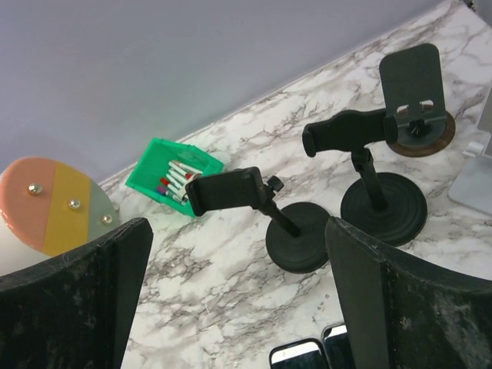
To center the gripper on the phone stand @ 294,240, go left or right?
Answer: Right.
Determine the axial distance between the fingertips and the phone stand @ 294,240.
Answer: ~0.148m.
